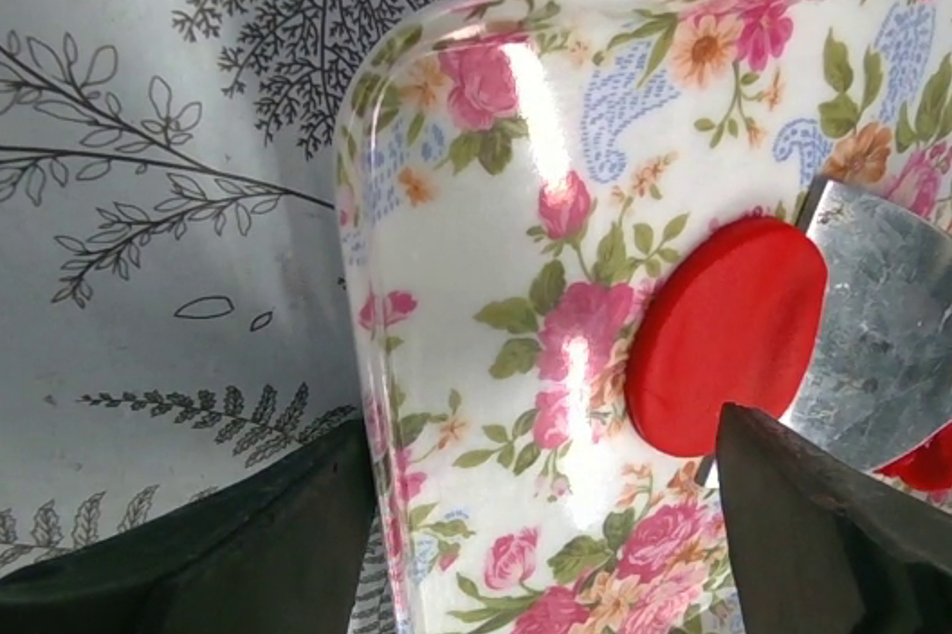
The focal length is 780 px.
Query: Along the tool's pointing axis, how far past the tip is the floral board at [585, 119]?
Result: About 1.6 inches.
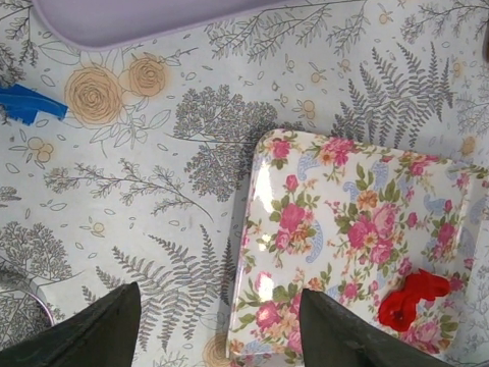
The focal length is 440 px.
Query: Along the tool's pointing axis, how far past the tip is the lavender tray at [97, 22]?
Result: About 8.6 inches.
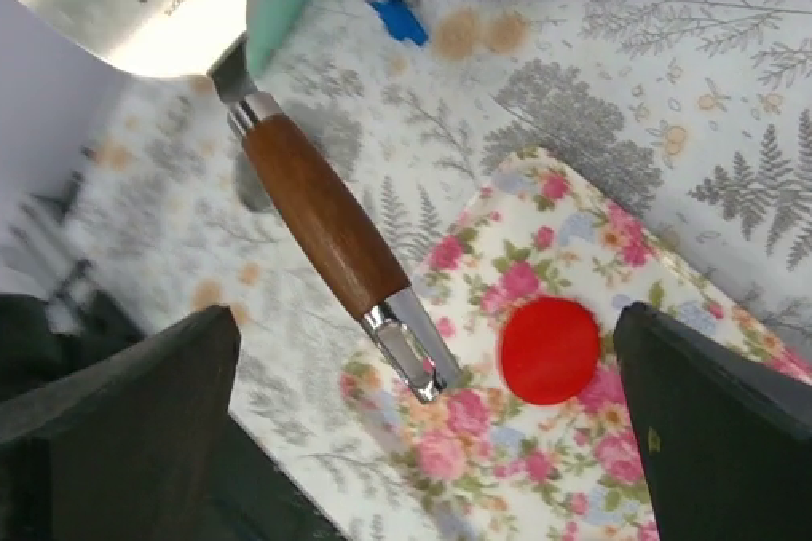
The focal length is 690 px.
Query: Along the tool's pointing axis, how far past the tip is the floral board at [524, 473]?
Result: About 2.5 inches.
